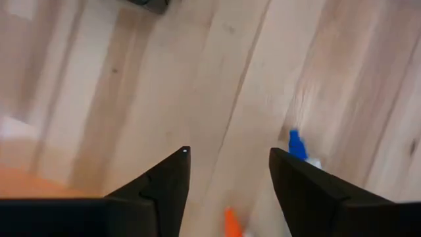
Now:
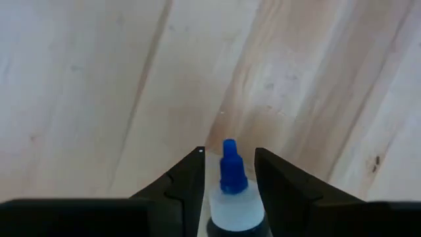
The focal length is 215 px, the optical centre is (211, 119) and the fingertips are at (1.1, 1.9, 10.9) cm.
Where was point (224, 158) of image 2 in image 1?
[290, 143]
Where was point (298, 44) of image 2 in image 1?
[339, 68]
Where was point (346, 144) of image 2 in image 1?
[385, 133]
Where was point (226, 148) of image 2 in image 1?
[294, 137]
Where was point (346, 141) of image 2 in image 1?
[384, 131]
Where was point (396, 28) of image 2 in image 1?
[412, 49]
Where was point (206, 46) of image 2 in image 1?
[276, 74]
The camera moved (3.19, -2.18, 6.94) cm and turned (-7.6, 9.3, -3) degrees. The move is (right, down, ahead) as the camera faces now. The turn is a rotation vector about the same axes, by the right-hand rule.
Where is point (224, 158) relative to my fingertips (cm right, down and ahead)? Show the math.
Match in image 1: (290, 143)
Lens distortion: small
With the camera's turn undone = (290, 143) rotated by (7.6, -9.3, 3) degrees = (251, 117)
Parallax in y = 117 - 158 = -41 px
Pixels from centre = 117 - 119 = -2 px
Depth = (focal length * move down - pixels from centre * move ahead) / parallax = (215 * (-2.18) - (-2) * 6.94) / (-41) = (-468.7 - (-13.88)) / (-41) = -454.82 / (-41) = 11.1 cm
Right of the camera = (x - centre x) * depth / focal length = (224 - 211) * 11.1 / 215 = 0.7 cm
Down from the camera = (y - centre y) * depth / focal length = (158 - 119) * 11.1 / 215 = 2.0 cm
From the fingertips = (right, down, depth) - fingertips = (0.7, 2.0, 11.1) - (1.1, 1.9, 10.9) = (-0.4, 0.1, 0.2) cm
Between the fingers? yes
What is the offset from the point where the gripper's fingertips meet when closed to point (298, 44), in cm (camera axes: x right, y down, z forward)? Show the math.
Match in image 1: (339, 68)
Lens distortion: small
With the camera's turn undone = (339, 68) rotated by (7.6, -9.3, 3) degrees = (302, 48)
Parallax in x = 302 - 298 = 4 px, too small to triangulate
Depth by eye ≈ 12.0 cm
Right of the camera = (x - centre x) * depth / focal length = (298 - 211) * 12.0 / 215 = 4.9 cm
Down from the camera = (y - centre y) * depth / focal length = (44 - 119) * 12.0 / 215 = -4.2 cm
From the fingertips = (right, down, depth) - fingertips = (4.9, -4.2, 12.0) - (1.1, 1.9, 10.9) = (3.8, -6.1, 1.1) cm
Between the fingers? no
